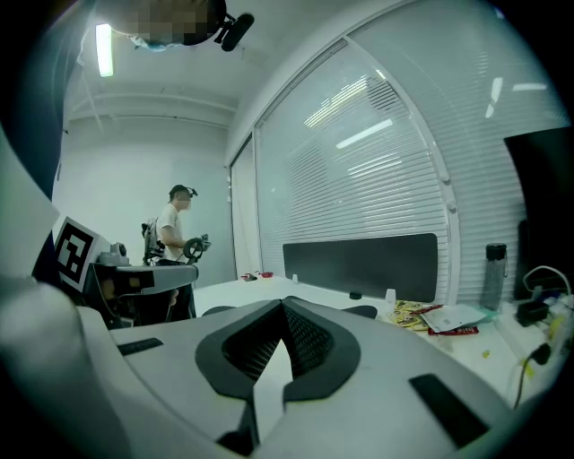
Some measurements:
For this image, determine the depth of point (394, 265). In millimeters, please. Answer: That's 403 millimeters.
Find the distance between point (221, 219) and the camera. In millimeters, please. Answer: I'd say 1894 millimeters.
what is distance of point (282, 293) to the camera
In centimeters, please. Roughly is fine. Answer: It's roughly 66 centimeters from the lens.
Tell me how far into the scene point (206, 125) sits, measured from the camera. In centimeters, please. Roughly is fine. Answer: Somewhere near 187 centimeters.
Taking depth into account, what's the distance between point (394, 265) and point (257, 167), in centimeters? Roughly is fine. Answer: I get 133 centimeters.
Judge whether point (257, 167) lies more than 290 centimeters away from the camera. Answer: no
